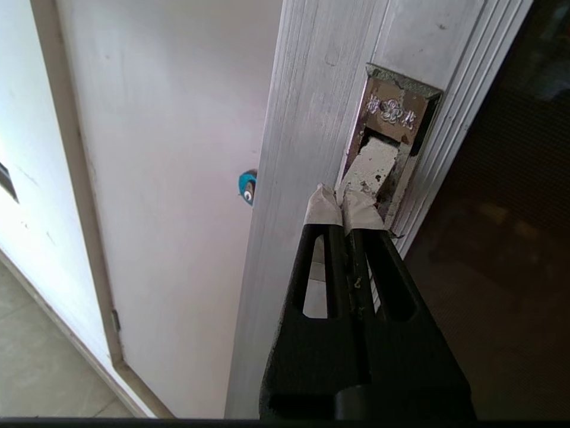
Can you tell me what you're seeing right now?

I see my black gripper's fingers at a worn latch set in a silver metal frame, with a pale door-like panel and a bit of tiled floor to the left and a dark area to the right.

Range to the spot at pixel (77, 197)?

0.912 m.

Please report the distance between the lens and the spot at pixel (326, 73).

0.152 m.

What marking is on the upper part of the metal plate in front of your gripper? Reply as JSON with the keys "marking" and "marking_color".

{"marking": "a flower-like emblem between two characters", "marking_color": "silver"}

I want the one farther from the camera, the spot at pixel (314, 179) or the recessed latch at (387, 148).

The spot at pixel (314, 179).

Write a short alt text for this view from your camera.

A black gripper with white-wrapped fingertips reaches for a latch on a metal door frame.

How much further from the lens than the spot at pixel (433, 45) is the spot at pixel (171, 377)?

0.882 m.

